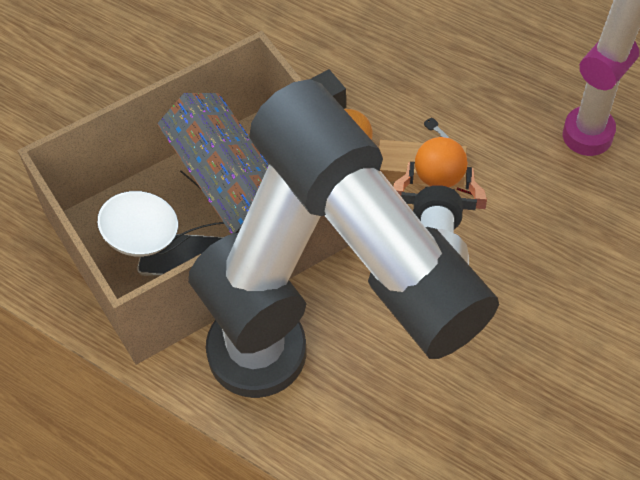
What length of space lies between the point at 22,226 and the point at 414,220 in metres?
0.706

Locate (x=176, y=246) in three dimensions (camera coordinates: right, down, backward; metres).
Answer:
(-0.204, 0.009, -1.621)

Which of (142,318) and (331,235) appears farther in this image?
(331,235)

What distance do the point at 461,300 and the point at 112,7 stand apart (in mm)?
977

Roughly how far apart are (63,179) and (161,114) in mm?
174

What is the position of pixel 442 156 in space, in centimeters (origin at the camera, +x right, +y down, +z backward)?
(16.1, -11.0, -149.6)

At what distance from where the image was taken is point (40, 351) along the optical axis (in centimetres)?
260.7

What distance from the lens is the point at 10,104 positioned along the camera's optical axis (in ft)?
6.102

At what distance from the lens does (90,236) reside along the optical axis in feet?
5.640

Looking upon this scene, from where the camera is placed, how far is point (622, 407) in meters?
1.555

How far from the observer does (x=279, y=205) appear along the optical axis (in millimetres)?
1315

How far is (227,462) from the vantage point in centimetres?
245.6

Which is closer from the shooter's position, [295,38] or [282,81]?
[282,81]

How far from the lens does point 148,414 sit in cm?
251.9

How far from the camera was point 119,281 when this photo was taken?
1.677 metres

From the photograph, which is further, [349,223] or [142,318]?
[142,318]

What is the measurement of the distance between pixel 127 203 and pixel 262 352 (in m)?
0.314
